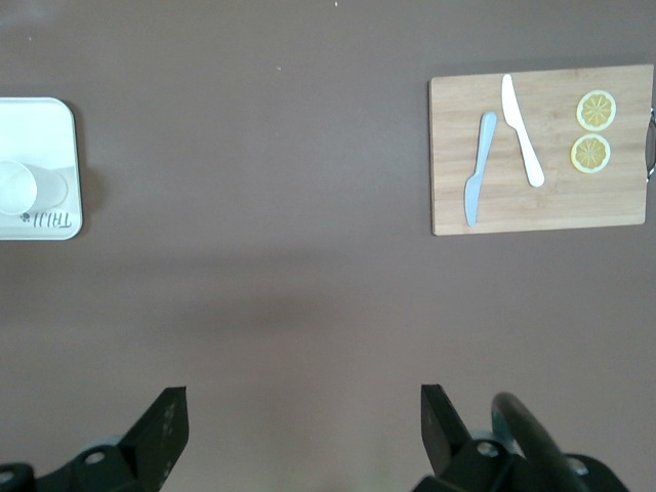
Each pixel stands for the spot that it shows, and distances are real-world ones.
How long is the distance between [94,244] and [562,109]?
0.771 metres

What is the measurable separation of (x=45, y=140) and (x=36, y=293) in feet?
0.831

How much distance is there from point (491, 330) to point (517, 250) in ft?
0.453

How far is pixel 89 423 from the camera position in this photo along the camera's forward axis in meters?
0.689

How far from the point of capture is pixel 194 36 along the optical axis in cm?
60.1

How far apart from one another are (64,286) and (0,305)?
0.117 m

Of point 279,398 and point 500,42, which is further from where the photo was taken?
point 279,398

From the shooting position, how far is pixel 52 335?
669mm

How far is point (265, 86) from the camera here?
0.610 m

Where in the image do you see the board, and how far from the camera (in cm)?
[539, 195], 61.7 cm

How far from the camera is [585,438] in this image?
2.225 feet

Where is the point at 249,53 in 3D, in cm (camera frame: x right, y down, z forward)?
(-12.4, -29.7, 60.4)

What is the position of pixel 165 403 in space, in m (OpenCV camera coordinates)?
(-0.056, 0.053, 0.133)

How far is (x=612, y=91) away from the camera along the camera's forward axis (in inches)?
23.49

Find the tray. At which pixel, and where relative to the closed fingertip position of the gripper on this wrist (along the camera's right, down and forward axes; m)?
[40,127], offset (-0.445, -0.249, 0.454)

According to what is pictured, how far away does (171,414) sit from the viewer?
134 millimetres

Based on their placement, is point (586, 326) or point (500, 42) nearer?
point (500, 42)

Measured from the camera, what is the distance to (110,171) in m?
0.631
